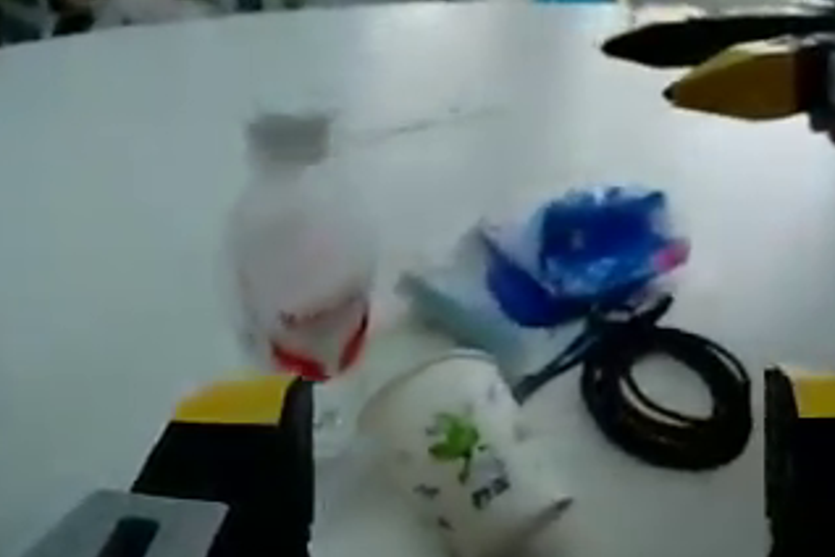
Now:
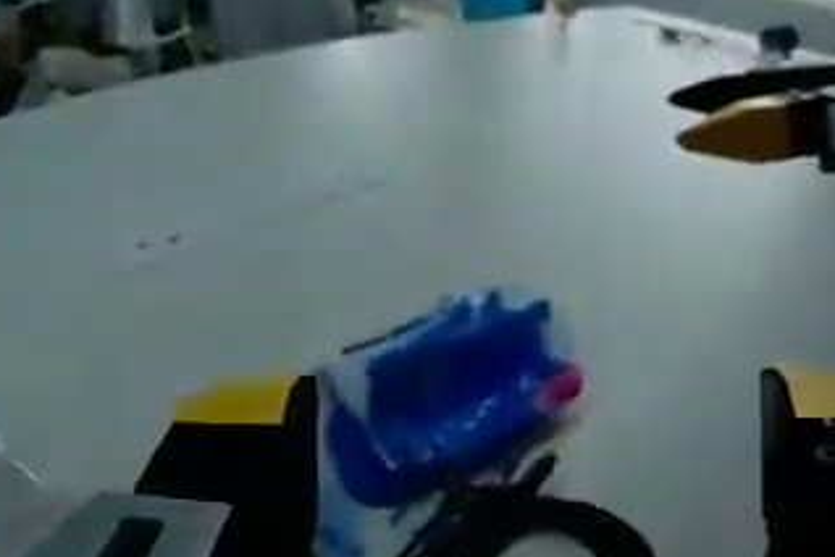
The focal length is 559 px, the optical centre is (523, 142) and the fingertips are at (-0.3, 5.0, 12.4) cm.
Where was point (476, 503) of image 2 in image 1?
[609, 330]
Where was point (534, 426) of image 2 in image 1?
[646, 283]
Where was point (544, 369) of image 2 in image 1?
[656, 241]
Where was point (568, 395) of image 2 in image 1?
[676, 260]
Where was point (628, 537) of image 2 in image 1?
[727, 359]
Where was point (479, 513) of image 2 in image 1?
[612, 336]
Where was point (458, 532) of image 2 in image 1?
[597, 348]
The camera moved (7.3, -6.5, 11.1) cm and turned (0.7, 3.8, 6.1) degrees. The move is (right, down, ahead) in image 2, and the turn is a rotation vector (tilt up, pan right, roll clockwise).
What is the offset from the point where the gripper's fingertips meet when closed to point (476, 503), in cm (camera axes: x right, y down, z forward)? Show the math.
Match in image 1: (609, 330)
Lens distortion: too large to triangulate
Estimated depth ≈ 24.0 cm
Right of the camera ≈ -2.4 cm
Down from the camera ≈ 18.3 cm
Offset = (right, down, depth) − fingertips = (-2.4, 18.3, 24.0) − (-0.3, 5.0, 12.4) = (-2.1, 13.3, 11.6) cm
Between the fingers? no
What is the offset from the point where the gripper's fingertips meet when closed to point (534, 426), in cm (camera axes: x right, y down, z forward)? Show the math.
Match in image 1: (646, 283)
Lens distortion: too large to triangulate
Estimated depth ≈ 30.1 cm
Right of the camera ≈ 0.7 cm
Down from the camera ≈ 16.9 cm
Offset = (right, down, depth) − fingertips = (0.7, 16.9, 30.1) − (-0.3, 5.0, 12.4) = (1.0, 11.9, 17.7) cm
Between the fingers? no
